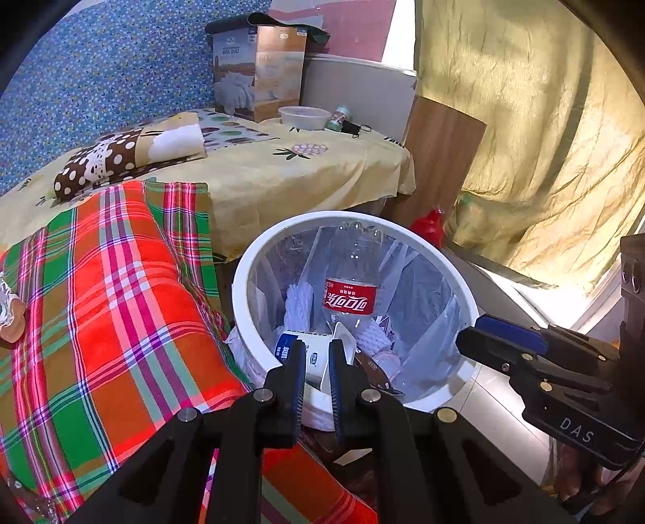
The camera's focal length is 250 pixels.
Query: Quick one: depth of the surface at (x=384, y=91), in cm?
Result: 77.8 centimeters
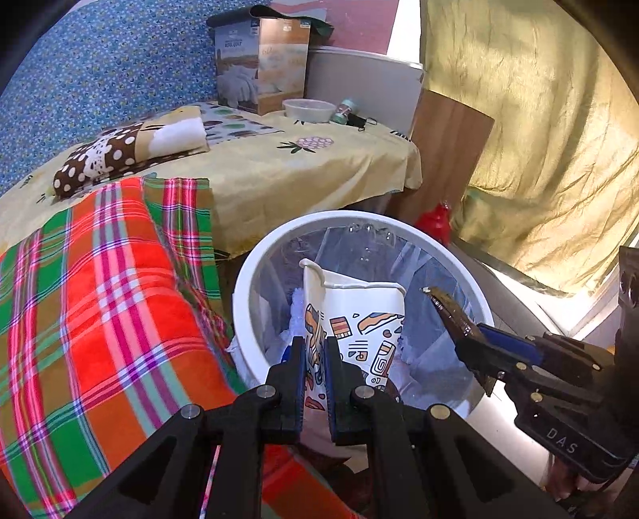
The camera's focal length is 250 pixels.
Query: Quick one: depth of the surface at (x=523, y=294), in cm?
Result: 82.7 centimeters
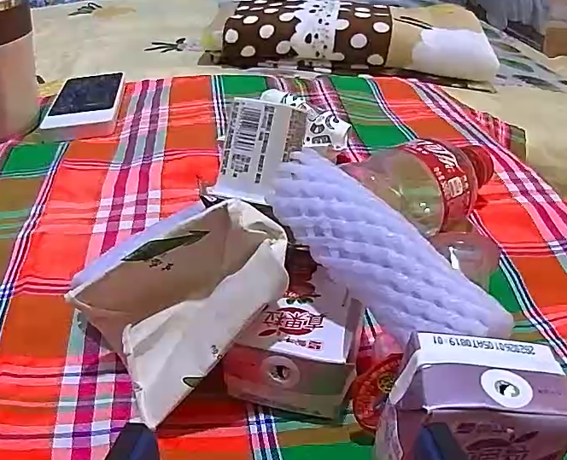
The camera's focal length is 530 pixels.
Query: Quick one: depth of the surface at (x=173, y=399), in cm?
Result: 18.8 centimeters
